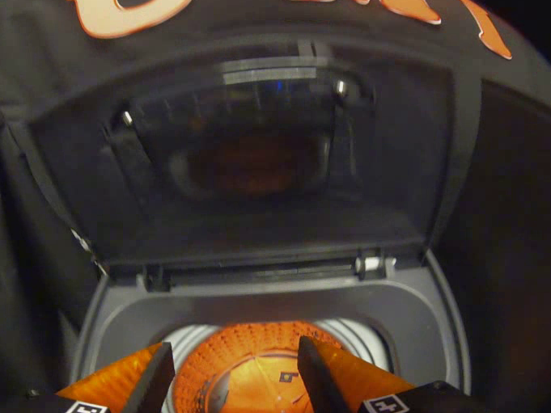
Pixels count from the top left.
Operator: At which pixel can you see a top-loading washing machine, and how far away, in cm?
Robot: (114, 323), 30.1 centimetres
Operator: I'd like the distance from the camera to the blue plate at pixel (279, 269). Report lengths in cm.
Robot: can't see any blue plate
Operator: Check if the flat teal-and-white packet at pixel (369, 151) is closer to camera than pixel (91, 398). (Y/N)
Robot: not in the image
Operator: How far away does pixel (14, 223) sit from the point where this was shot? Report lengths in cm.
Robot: 43.2 centimetres
